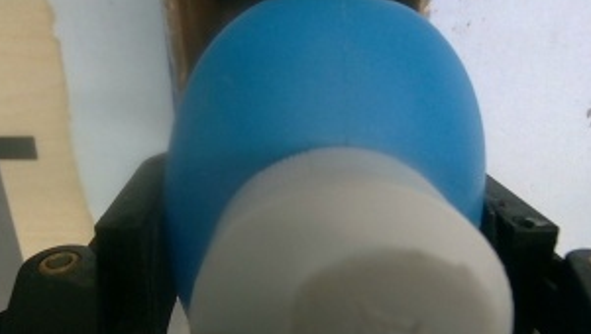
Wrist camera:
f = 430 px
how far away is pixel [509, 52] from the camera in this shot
approx. 333 mm
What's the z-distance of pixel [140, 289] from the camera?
approx. 73 mm
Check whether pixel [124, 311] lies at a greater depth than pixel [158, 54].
no
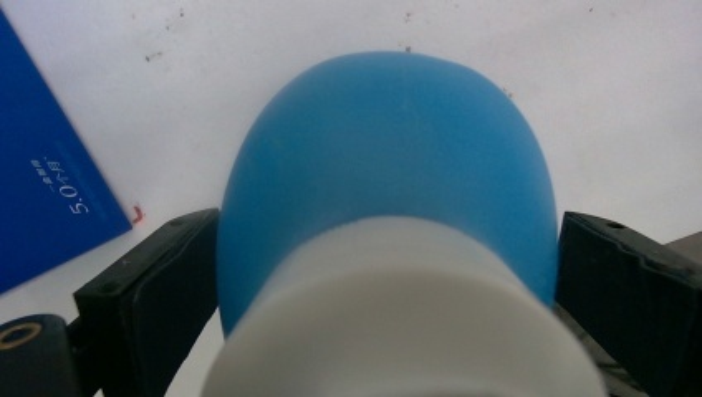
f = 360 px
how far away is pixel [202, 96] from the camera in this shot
approx. 204 mm
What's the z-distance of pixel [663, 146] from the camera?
approx. 203 mm
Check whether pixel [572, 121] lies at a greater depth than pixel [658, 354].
yes
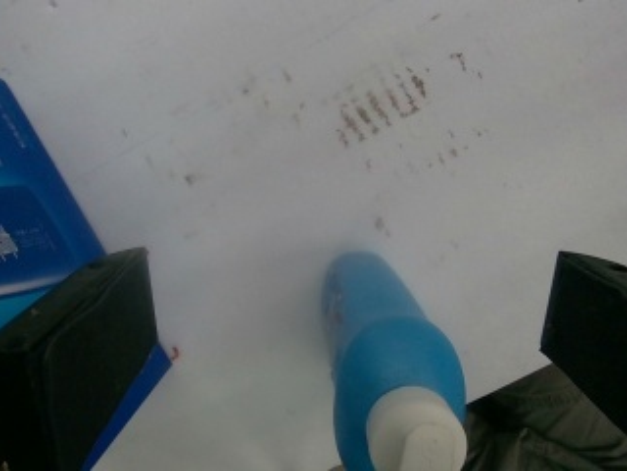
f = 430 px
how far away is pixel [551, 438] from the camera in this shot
approx. 470 mm
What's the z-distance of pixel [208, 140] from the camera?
approx. 311 mm
